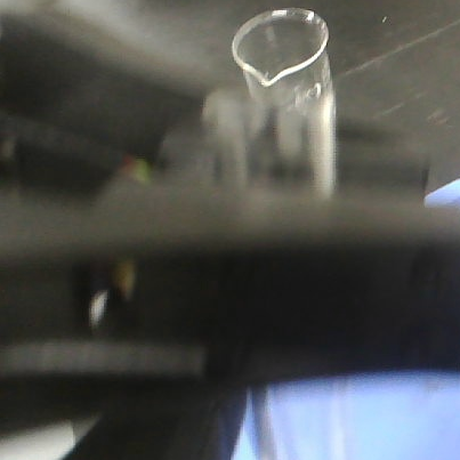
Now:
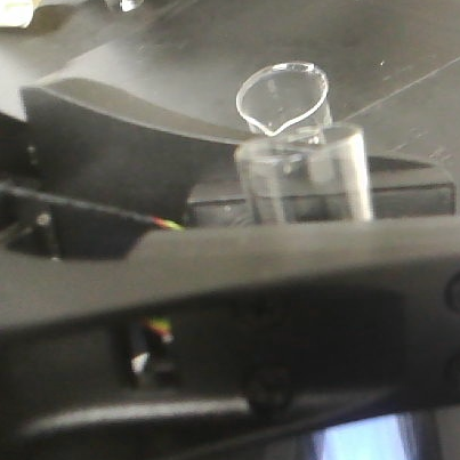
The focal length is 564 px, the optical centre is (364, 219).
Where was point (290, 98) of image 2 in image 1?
[288, 48]
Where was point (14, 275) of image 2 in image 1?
out of view
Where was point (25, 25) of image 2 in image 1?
out of view
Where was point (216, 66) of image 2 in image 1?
[212, 11]
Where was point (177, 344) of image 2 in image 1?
moved
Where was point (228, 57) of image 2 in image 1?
[226, 2]
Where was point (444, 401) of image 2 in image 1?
moved
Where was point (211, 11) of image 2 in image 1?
out of view
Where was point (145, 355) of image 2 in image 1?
moved
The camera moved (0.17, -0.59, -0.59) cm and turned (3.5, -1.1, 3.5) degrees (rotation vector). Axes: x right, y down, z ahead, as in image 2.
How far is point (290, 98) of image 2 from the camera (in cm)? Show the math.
In image 1: (288, 48)
Lens distortion: small
With the camera's turn undone = (288, 48) rotated by (-3.5, 1.1, -3.5) degrees = (291, 90)
Shift in y = 90 - 98 = -8 px, too small to triangulate
Estimated depth: about 49.8 cm
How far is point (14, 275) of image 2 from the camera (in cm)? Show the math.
In image 1: out of view, so can't triangulate
Estimated depth: about 6.6 cm
